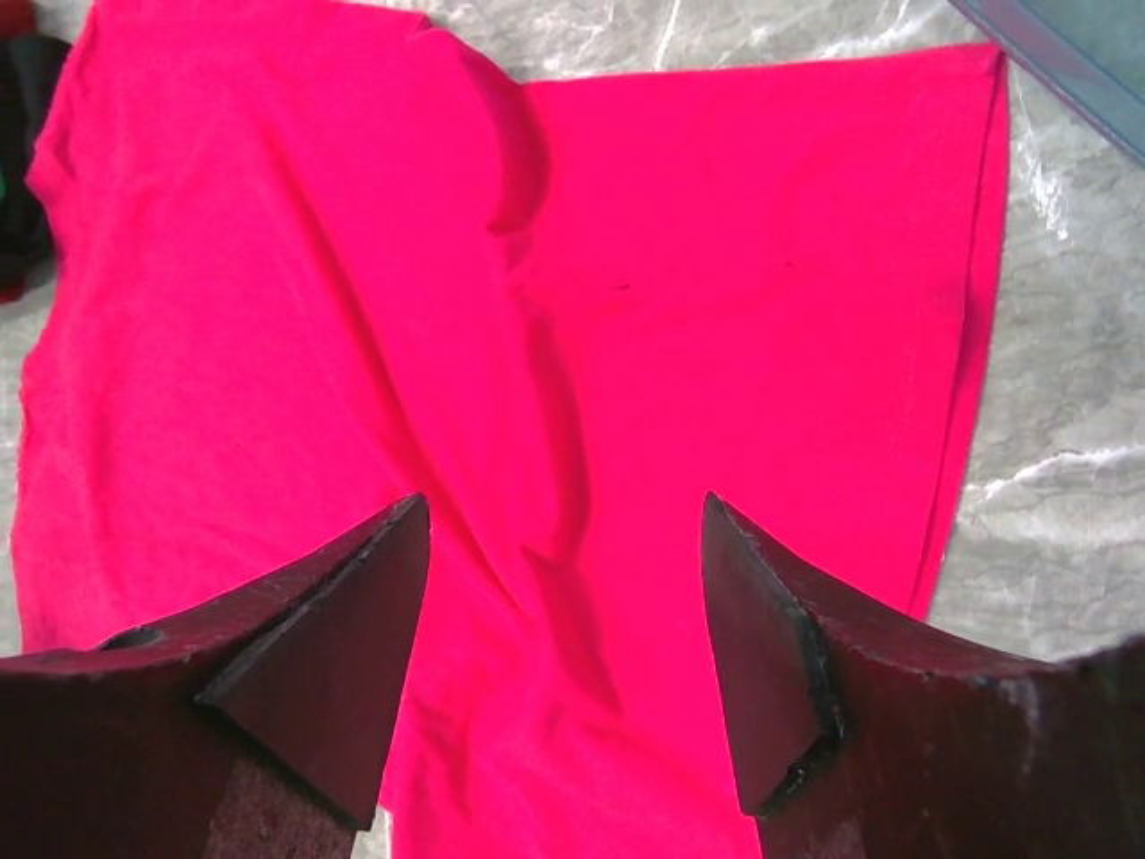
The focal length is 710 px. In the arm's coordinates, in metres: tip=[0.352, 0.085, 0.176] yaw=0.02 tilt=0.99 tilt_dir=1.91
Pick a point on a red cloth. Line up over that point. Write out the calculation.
Red cloth: pixel (371, 269)
Spot straight below the gripper: (745, 484)
Gap right in the picture ≈ -0.197 m
Gap up in the picture ≈ 0.111 m
Picture right, in the arm's axes = (cos(yaw), sin(yaw)) = (cos(0.02), sin(0.02)) = (1.000, 0.020)
Picture up, in the arm's axes = (-sin(yaw), cos(yaw)) = (-0.020, 1.000)
Move = gap right × picture right + gap up × picture up = -0.197 × (1.000, 0.020) + 0.111 × (-0.020, 1.000) = (-0.199, 0.107) m
New position = tip + move = (0.352, 0.085) + (-0.199, 0.107) = (0.153, 0.192) m
Distance to move = √((-0.199)² + 0.107²) = 0.226 m
Lined up before the move (within 0.02 m)? 0.226 ≥ 0.02, so no
